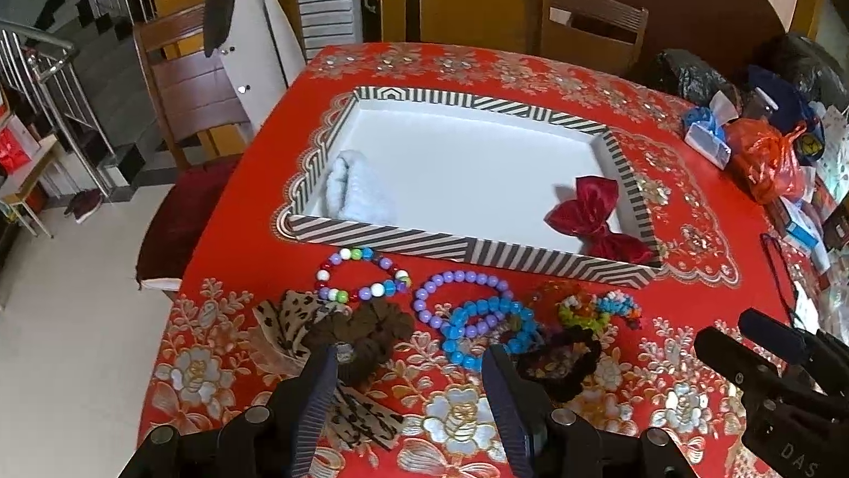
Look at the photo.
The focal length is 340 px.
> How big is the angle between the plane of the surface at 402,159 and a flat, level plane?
0°.
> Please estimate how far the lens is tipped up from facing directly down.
38°.
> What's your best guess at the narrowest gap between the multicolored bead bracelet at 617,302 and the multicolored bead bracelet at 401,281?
15.3 cm.
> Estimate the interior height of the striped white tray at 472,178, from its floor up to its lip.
3.4 cm.
